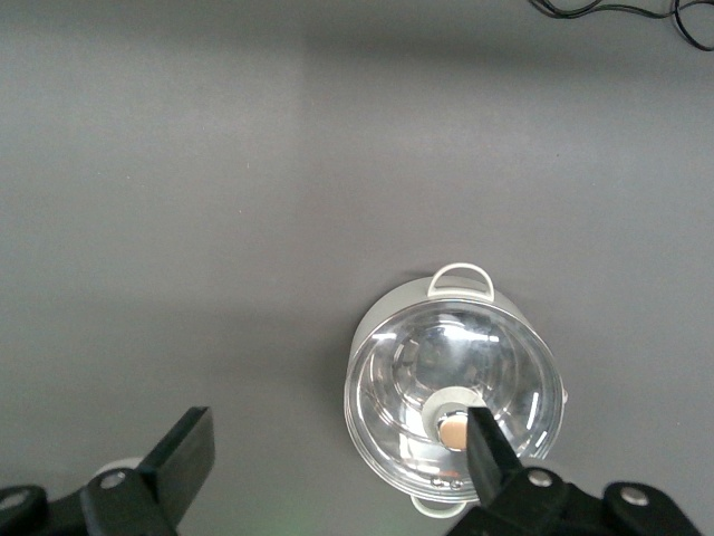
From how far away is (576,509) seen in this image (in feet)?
0.325

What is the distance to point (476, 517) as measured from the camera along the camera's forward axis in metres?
0.085

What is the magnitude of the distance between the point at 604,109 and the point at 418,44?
0.246 metres

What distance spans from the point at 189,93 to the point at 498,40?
0.403 m

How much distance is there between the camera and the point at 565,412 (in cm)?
60.4

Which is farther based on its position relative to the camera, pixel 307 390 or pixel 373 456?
pixel 307 390

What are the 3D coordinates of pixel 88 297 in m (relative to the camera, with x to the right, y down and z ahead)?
(-0.397, 0.041, 0.627)

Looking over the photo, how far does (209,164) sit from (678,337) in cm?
67.4

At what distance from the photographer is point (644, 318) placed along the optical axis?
0.574m

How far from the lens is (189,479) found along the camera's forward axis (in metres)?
0.131

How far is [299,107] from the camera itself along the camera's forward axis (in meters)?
0.562

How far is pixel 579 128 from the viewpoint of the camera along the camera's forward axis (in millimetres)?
542

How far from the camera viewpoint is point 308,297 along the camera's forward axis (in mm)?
603

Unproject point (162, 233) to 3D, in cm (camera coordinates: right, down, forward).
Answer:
(-27.7, -5.0, 60.3)

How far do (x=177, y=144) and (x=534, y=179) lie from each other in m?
0.476

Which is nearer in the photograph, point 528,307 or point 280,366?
point 528,307

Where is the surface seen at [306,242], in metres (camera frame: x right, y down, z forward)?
(-0.074, -0.036, 0.590)

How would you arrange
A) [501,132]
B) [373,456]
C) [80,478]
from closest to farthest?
1. [373,456]
2. [501,132]
3. [80,478]

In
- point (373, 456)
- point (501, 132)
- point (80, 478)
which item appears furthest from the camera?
point (80, 478)

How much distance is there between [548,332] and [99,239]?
641mm

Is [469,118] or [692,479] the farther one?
[692,479]

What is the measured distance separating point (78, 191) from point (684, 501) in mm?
966

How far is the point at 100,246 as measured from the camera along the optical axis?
0.612 metres
